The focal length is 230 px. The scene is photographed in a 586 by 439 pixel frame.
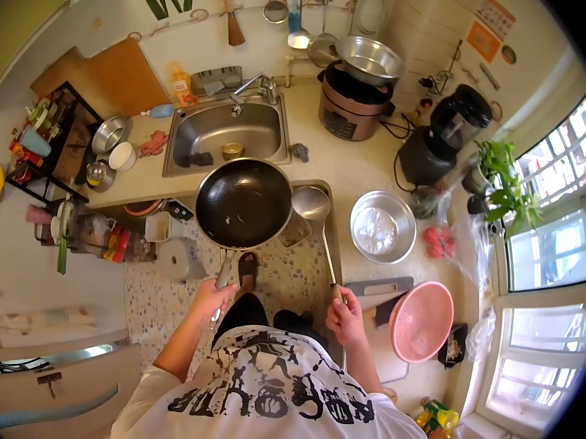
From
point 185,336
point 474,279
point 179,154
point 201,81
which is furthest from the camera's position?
point 179,154

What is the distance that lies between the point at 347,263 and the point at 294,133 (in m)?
0.576

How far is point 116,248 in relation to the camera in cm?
117.6

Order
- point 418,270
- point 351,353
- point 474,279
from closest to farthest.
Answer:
point 351,353, point 474,279, point 418,270

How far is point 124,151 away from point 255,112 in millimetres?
708

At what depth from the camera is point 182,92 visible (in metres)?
0.857

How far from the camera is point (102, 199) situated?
2.901 feet

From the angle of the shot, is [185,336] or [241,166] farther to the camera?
[241,166]

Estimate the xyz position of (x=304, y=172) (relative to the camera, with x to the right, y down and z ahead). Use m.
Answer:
(0.049, -0.183, 0.879)

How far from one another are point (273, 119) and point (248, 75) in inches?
11.39

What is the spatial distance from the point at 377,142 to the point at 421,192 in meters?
0.303

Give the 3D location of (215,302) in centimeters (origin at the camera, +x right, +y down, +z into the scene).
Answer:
(-17.0, 18.7, 46.1)

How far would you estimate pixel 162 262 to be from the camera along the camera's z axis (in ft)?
4.533

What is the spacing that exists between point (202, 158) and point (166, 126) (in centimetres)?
26.5

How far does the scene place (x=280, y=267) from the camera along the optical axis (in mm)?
1538

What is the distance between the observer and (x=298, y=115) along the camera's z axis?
3.127ft

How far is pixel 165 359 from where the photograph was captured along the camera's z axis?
0.359 meters

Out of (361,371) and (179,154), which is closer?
(361,371)

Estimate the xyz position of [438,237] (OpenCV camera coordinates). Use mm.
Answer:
(569, 73, 747)

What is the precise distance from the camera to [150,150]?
2.822 feet

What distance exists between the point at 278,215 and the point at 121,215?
4.226 ft

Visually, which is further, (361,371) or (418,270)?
(418,270)

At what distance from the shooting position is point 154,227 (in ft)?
4.565
